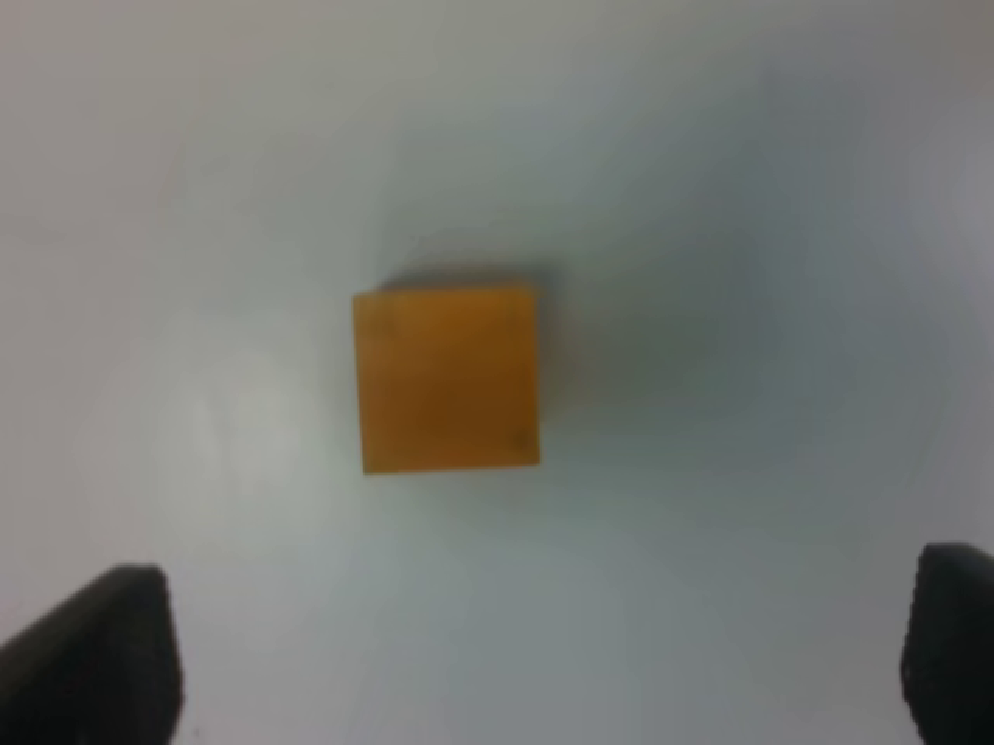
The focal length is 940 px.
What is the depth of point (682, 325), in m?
0.238
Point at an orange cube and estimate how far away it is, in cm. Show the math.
Position in the image: (448, 377)
Endpoints: (443, 286), (452, 467)
Apparent size = sqrt((452 - 443)^2 + (467 - 286)^2) = 181 px
Physical size: about 3.9 cm
Distance from the camera = focal length * physical size / apparent size = 940 * 3.9 / 181 = 20.3 cm
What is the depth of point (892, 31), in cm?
23.5
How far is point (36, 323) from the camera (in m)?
0.231
